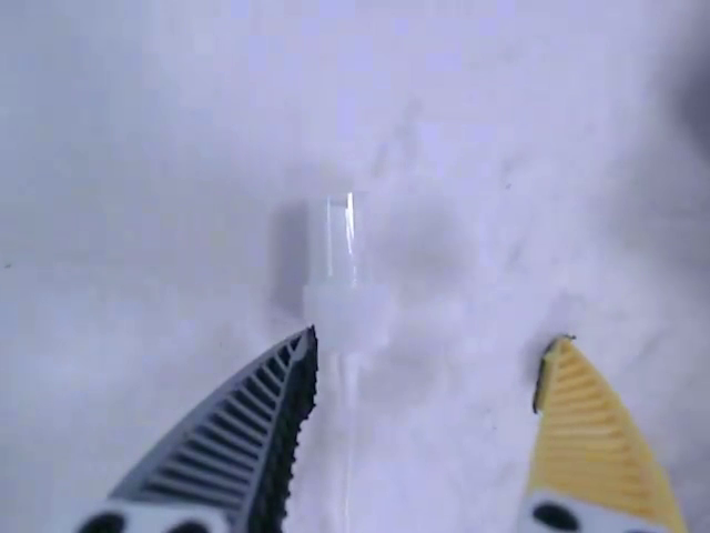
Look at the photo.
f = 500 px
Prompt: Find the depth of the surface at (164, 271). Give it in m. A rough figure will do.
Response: 0.15 m

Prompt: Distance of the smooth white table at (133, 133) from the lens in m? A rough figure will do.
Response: 0.15 m

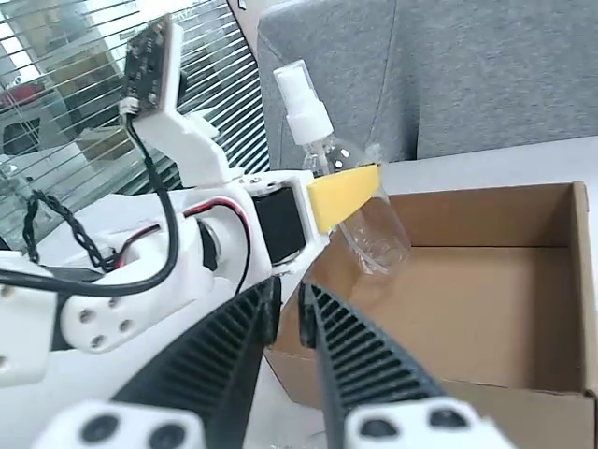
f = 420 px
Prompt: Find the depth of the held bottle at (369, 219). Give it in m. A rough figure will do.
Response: 0.29 m

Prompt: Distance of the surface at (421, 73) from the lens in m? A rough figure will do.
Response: 0.40 m

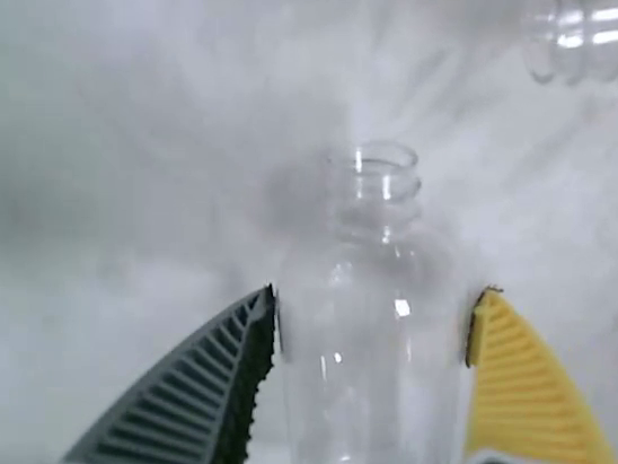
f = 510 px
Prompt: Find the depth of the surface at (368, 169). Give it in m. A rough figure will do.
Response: 0.12 m

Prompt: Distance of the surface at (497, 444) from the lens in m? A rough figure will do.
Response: 0.08 m

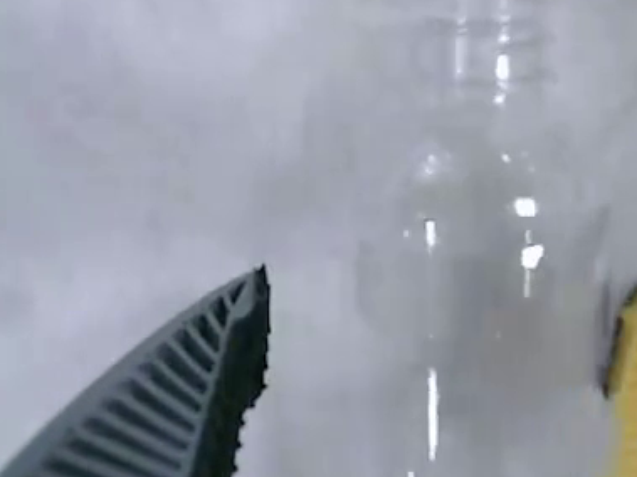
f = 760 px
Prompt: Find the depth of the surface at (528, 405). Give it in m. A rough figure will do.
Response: 0.14 m

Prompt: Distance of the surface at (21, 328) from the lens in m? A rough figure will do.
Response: 0.15 m

